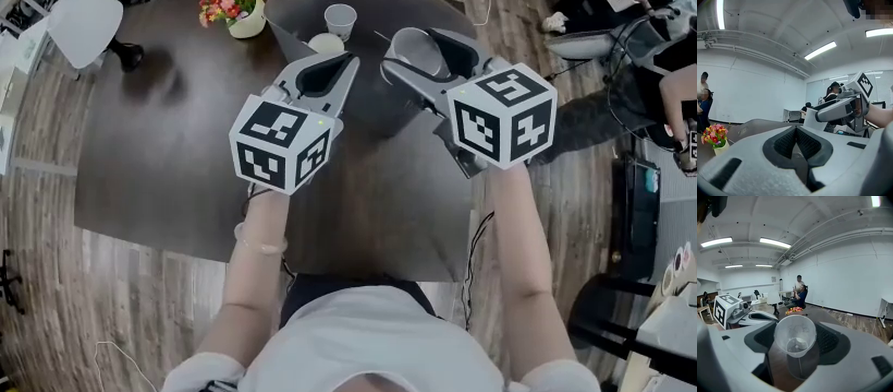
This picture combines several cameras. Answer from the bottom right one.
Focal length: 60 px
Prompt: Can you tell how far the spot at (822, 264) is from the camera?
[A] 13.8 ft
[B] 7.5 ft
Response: B

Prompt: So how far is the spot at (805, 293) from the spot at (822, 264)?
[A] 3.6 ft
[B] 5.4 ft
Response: B

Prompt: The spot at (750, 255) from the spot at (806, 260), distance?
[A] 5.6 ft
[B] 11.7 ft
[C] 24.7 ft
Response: B

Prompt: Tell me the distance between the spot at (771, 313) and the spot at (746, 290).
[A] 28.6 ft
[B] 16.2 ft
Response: B

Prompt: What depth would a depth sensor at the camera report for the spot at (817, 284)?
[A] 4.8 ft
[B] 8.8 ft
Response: B

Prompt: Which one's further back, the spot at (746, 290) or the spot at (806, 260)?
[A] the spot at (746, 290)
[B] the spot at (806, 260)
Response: A

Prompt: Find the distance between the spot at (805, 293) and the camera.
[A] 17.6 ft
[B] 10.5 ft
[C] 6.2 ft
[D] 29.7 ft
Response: C

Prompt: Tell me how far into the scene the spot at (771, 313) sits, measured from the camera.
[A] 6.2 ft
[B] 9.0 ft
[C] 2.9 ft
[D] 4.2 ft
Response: C

